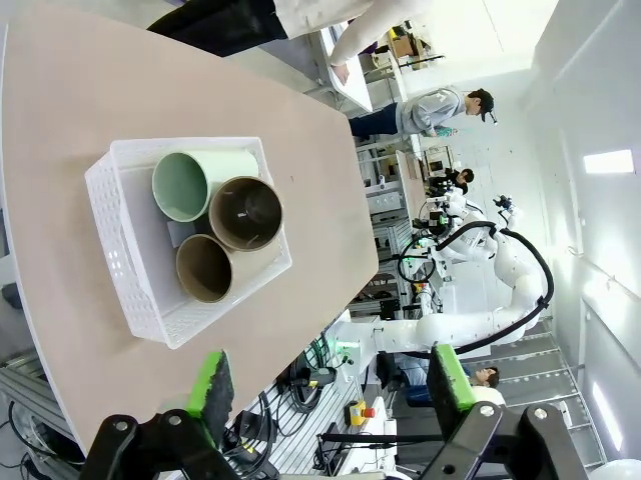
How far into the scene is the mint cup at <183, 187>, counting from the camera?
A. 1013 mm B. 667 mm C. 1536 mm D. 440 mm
D
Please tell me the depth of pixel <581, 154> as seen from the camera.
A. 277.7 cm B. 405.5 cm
A
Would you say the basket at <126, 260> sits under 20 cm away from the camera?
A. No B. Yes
A
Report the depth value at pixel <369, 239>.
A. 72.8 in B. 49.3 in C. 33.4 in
B
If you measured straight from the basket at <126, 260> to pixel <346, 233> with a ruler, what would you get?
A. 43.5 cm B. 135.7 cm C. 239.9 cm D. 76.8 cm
D
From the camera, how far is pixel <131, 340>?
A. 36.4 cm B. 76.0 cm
A
